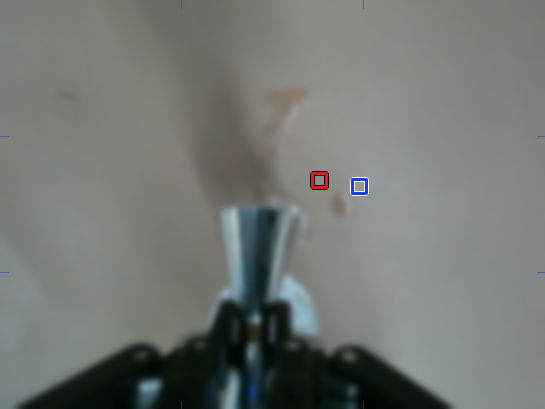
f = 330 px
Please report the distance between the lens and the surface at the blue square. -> Somewhere near 32.6 cm.
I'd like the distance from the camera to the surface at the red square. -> Depth: 32.8 cm.
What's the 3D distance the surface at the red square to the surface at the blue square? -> Roughly 4.0 cm in a straight line.
